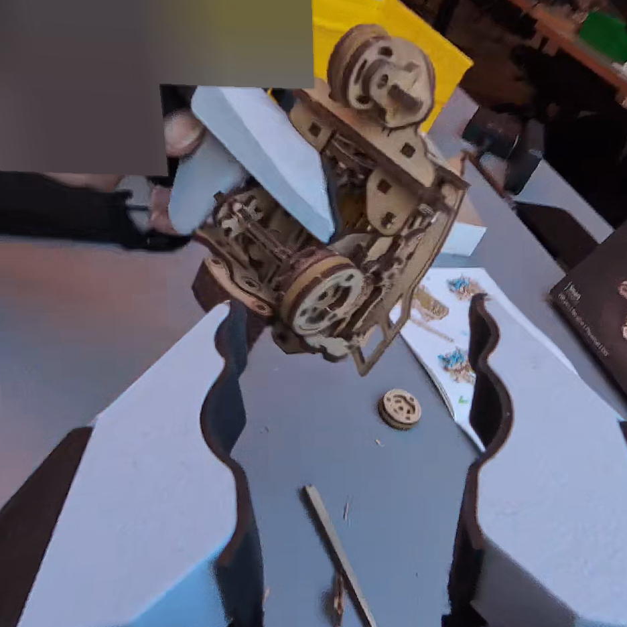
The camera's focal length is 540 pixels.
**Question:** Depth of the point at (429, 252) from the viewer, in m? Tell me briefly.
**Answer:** The camera sees the point at (429, 252) at a depth of 0.183 m.

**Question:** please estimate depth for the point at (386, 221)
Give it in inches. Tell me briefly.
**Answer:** From where the picture was taken, the point at (386, 221) is about 6.6 in away.

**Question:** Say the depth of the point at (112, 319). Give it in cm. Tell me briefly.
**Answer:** The distance from the camera to the point at (112, 319) is 32.8 cm.

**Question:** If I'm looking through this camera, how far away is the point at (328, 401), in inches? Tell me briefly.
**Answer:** In this image, the depth of the point at (328, 401) is roughly 12.9 in.

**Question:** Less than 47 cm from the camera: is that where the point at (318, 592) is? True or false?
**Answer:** True.

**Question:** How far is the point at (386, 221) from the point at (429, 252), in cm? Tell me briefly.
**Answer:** The distance of the point at (386, 221) from the point at (429, 252) is about 2.5 cm.

